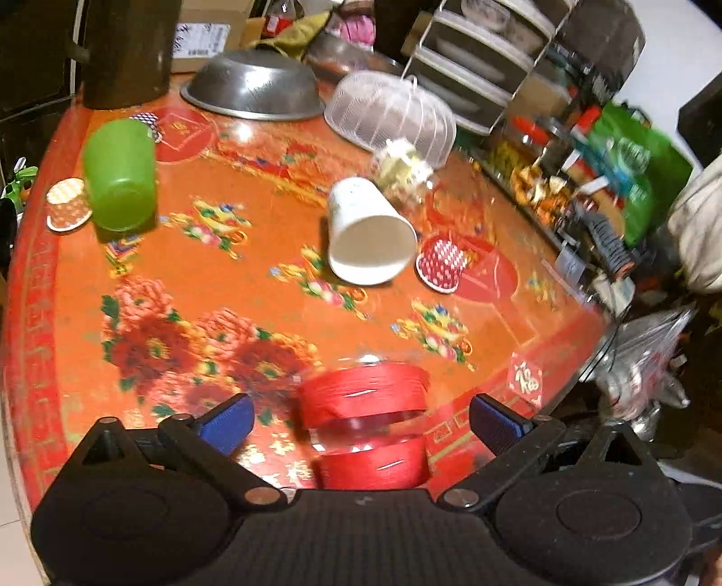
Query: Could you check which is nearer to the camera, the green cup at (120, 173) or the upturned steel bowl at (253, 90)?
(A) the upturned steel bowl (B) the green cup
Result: (B)
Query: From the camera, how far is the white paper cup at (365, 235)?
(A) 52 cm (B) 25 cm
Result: (B)
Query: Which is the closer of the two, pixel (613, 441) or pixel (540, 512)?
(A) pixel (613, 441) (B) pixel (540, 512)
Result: (B)
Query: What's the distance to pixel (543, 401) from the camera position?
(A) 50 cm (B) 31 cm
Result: (B)
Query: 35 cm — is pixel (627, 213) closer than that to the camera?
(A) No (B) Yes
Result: (A)
